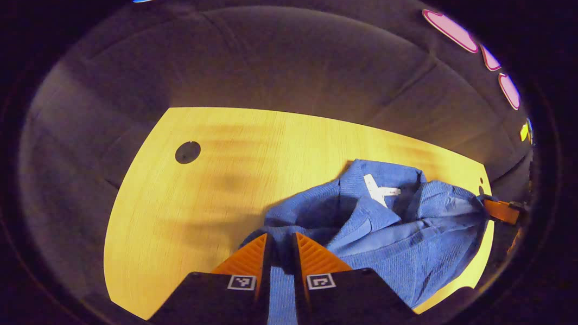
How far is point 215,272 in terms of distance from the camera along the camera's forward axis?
0.255 feet

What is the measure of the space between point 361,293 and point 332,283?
0.66 inches

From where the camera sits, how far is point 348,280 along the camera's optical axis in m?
0.065

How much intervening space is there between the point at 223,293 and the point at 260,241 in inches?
2.64

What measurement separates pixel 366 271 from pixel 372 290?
0.054ft

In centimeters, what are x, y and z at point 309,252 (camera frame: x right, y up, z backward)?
(1.5, -7.0, -10.6)

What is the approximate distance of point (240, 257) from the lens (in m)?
0.097

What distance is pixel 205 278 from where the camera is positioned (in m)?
0.065

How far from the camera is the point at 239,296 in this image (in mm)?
55

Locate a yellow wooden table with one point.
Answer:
(174, 213)

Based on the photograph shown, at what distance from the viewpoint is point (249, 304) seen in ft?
0.164

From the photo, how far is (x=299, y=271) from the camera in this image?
0.275ft

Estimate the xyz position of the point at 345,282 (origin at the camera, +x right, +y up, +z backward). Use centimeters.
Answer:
(3.0, -6.7, -6.4)

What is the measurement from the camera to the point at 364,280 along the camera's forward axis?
0.063m
